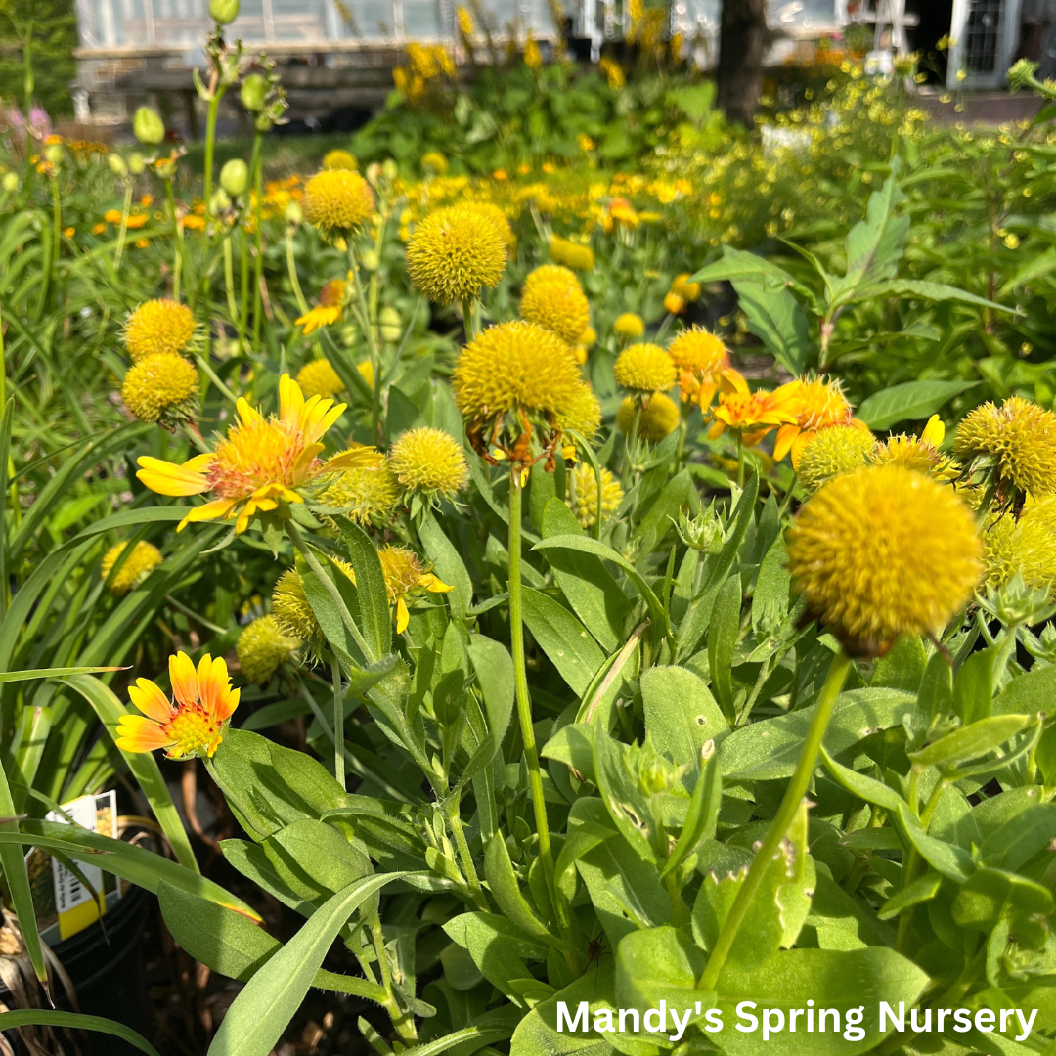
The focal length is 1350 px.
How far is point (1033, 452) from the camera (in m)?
0.307
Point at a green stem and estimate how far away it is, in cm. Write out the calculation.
Pixel: (522, 684)
Edge pixels: (512, 465), (553, 902)
Apparent size = sqrt((553 - 512)**2 + (902 - 465)**2) = 439 px
Physical size ~ 9.7 cm
Depth = focal length * physical size / apparent size = 1350 * 9.7 / 439 = 29.8 cm
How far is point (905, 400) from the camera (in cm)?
45.5
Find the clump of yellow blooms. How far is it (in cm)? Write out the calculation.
Pixel: (883, 556)
Edge pixels: (792, 573), (978, 538)
Apparent size = sqrt((978 - 792)**2 + (573 - 538)**2) = 189 px
Physical size ~ 3.2 cm
Depth = focal length * physical size / apparent size = 1350 * 3.2 / 189 = 22.9 cm
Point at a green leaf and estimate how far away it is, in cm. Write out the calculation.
Pixel: (137, 765)
Edge pixels: (84, 674), (198, 870)
Apparent size = sqrt((198 - 84)**2 + (870 - 674)**2) = 227 px
Physical size ~ 6.7 cm
Depth = focal length * physical size / apparent size = 1350 * 6.7 / 227 = 39.8 cm
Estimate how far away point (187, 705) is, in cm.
33.8
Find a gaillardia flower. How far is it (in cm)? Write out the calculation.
Pixel: (256, 461)
Edge pixels: (151, 490), (343, 410)
Apparent size = sqrt((343 - 151)**2 + (490 - 410)**2) = 208 px
Physical size ~ 4.6 cm
Depth = focal length * physical size / apparent size = 1350 * 4.6 / 208 = 29.9 cm
